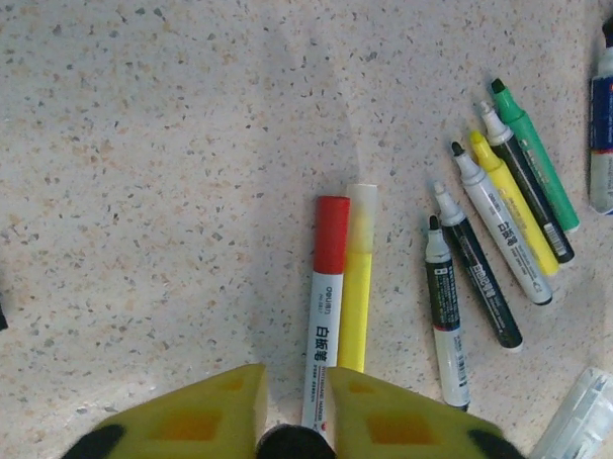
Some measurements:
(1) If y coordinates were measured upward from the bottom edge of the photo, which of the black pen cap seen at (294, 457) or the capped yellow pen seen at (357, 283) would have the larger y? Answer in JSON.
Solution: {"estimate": "the capped yellow pen"}
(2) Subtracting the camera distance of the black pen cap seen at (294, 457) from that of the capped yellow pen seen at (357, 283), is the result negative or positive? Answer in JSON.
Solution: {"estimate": "positive"}
